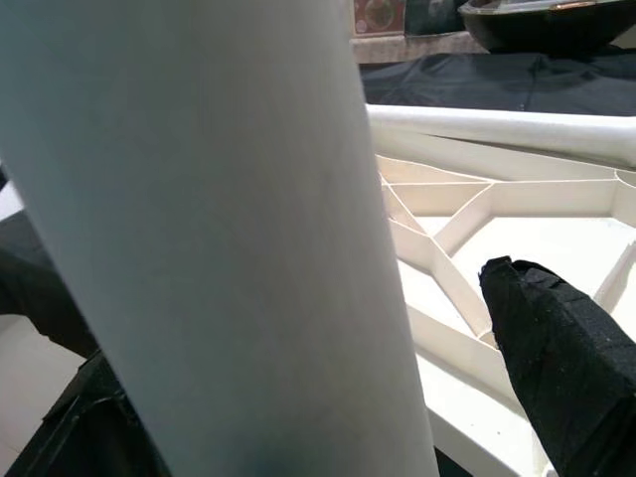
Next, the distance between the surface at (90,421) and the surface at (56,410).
0.6 cm

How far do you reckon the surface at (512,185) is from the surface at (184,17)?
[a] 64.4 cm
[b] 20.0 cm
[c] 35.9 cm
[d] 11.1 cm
[c]

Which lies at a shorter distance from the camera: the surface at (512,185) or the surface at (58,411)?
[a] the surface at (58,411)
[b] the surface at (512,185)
[a]

